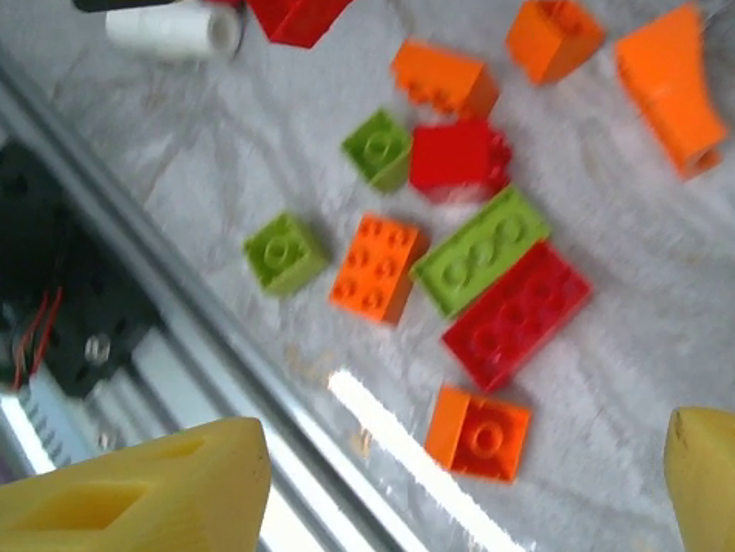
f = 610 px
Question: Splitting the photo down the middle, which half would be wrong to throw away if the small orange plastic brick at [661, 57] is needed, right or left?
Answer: Right.

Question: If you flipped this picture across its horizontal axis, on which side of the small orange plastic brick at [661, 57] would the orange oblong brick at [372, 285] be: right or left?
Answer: Left.

